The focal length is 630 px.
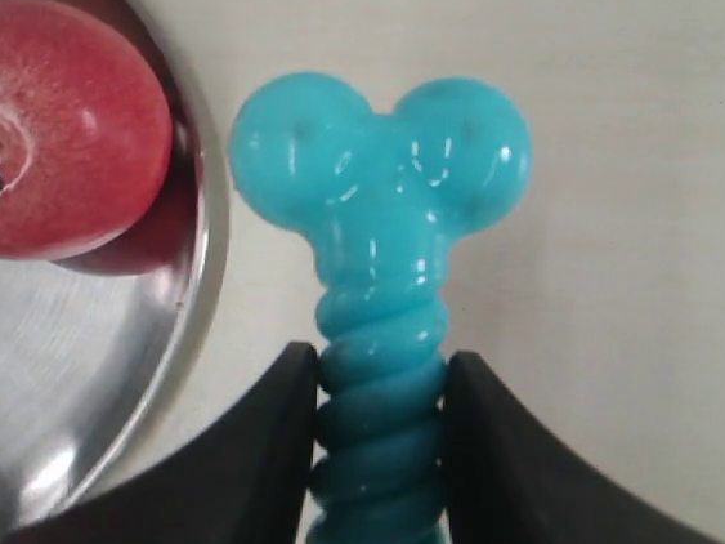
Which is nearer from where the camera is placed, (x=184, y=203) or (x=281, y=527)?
(x=281, y=527)

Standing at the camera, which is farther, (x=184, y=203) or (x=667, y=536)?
(x=184, y=203)

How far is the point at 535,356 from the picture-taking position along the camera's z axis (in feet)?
0.762

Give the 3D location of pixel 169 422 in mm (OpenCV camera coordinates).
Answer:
(-69, 54, 233)

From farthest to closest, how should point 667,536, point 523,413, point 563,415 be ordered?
1. point 563,415
2. point 523,413
3. point 667,536

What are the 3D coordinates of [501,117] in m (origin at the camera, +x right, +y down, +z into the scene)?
(0.025, -0.028, 0.114)

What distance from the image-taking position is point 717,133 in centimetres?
24.0

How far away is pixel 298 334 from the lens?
0.235 meters

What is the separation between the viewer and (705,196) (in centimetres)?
23.7

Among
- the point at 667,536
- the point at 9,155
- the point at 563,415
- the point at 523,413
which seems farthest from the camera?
the point at 563,415

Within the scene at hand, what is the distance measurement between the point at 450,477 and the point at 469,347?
0.126m

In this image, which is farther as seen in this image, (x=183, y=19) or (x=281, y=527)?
(x=183, y=19)

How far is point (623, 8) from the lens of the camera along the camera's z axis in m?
0.246

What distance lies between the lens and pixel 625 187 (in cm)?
23.8

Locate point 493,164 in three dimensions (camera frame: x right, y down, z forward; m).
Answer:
(0.023, -0.019, 0.112)

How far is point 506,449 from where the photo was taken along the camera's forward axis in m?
0.083

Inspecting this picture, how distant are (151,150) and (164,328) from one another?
66mm

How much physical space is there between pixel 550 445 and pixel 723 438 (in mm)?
178

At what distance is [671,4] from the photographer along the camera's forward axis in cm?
24.5

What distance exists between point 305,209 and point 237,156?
0.053 ft

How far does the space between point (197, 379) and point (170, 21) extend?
0.140 m

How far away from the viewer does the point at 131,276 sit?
0.232 metres

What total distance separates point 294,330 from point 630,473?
0.128m
